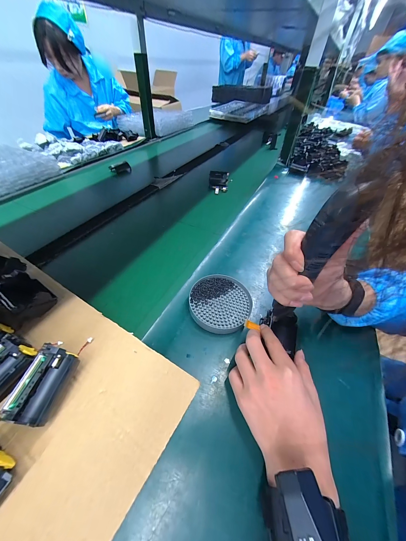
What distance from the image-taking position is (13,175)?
23.78 inches

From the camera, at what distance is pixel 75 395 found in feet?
0.743

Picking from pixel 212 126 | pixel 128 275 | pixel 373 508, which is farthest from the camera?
pixel 212 126

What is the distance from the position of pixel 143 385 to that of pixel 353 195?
29.6cm

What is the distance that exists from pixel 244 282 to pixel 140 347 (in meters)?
0.243

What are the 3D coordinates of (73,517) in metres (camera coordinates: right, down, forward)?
(-0.107, 0.203, 0.166)

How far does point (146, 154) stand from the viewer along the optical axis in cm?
100.7

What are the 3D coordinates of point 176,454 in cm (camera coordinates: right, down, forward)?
(-3.1, 21.7, 23.7)

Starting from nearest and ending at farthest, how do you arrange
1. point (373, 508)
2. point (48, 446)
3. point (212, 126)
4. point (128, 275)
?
1. point (48, 446)
2. point (373, 508)
3. point (128, 275)
4. point (212, 126)

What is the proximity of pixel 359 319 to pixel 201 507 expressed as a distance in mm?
334

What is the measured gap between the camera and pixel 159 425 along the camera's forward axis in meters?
0.210

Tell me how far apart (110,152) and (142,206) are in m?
0.493

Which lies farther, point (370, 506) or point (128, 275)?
point (128, 275)

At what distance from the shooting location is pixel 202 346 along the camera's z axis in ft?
1.070

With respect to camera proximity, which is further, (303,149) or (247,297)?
(303,149)

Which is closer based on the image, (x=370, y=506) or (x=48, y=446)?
(x=48, y=446)

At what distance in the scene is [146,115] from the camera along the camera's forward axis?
100.2 cm

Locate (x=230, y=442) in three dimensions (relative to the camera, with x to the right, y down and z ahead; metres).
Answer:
(0.034, 0.209, 0.245)

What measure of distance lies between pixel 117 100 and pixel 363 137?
148.4 centimetres

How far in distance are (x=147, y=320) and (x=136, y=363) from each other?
109 millimetres

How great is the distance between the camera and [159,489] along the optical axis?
0.218 m

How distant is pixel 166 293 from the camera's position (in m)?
0.414

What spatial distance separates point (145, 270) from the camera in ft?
1.487
